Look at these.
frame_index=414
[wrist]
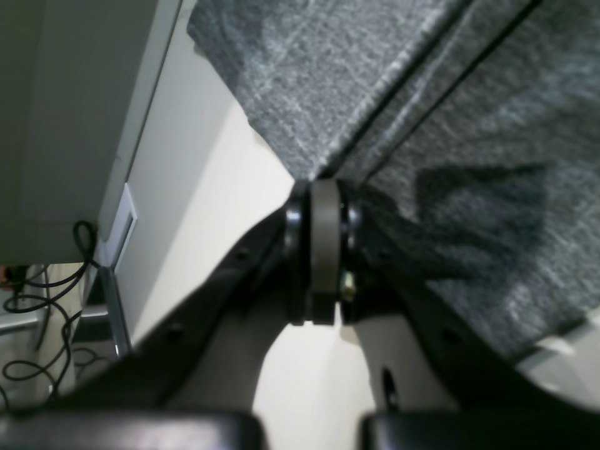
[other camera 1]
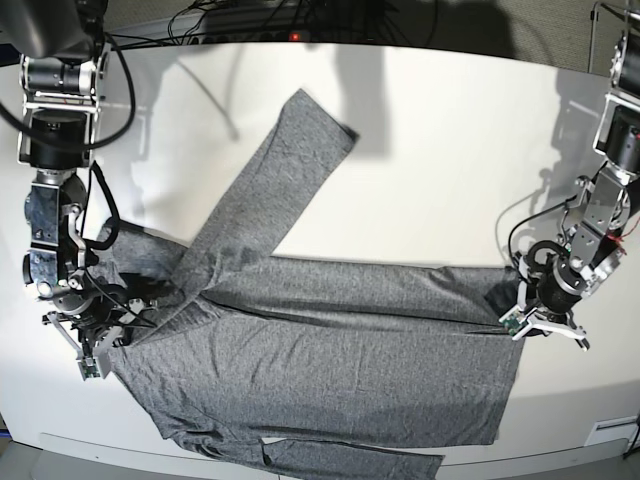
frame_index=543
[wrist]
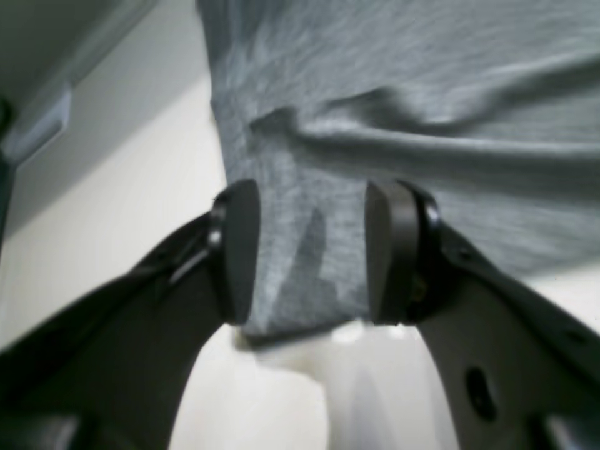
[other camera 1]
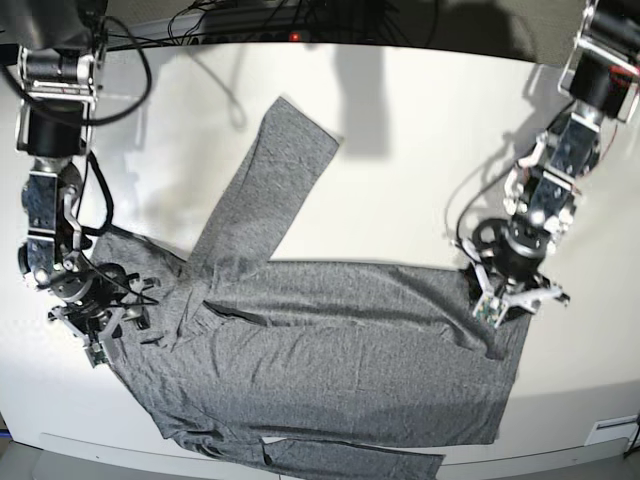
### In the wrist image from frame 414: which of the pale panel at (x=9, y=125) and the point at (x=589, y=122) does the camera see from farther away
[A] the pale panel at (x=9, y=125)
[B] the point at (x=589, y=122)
[A] the pale panel at (x=9, y=125)

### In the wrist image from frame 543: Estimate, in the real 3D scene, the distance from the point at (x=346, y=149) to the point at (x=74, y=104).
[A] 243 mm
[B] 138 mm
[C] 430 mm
[C] 430 mm

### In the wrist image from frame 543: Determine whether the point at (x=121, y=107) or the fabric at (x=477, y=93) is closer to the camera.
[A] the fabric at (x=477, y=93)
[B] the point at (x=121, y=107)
[A] the fabric at (x=477, y=93)

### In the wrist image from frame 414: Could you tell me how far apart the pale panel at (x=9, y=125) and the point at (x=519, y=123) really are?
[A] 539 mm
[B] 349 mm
[A] 539 mm

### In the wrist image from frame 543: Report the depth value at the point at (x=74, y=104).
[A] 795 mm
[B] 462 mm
[B] 462 mm

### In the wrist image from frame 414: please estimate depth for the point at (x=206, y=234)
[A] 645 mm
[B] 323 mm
[B] 323 mm

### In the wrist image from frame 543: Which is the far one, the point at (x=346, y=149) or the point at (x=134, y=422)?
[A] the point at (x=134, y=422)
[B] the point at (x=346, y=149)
[B] the point at (x=346, y=149)

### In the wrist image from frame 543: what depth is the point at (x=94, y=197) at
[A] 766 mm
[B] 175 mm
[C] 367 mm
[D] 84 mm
[C] 367 mm

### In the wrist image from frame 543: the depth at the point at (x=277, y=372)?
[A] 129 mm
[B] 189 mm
[B] 189 mm

